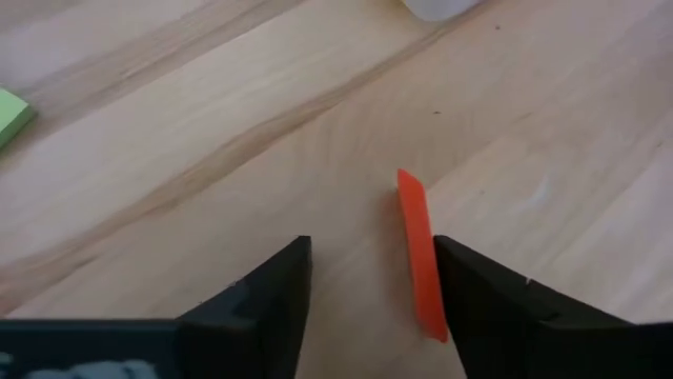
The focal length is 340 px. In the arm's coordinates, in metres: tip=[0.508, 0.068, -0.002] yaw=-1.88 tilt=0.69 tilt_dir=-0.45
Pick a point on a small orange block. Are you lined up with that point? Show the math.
Small orange block: pixel (417, 251)
Where the gripper would land if lowered vertically: (368, 251)
Error right in the picture ≈ 0.012 m
Error up in the picture ≈ -0.001 m
Picture right, in the arm's axes = (cos(yaw), sin(yaw)) = (cos(-1.88), sin(-1.88)) = (-0.304, -0.953)
Picture up, in the arm's axes = (-sin(yaw), cos(yaw)) = (0.953, -0.304)
Move = error right × picture right + error up × picture up = 0.012 × (-0.304, -0.953) + (-0.001) × (0.953, -0.304) = (-0.005, -0.011) m
Goal = tip + move = (0.508, 0.068) + (-0.005, -0.011) = (0.503, 0.057) m
Distance to move = √((-0.005)² + (-0.011)²) = 0.012 m
Lined up (within 0.02 m)? 0.012 < 0.02, so yes
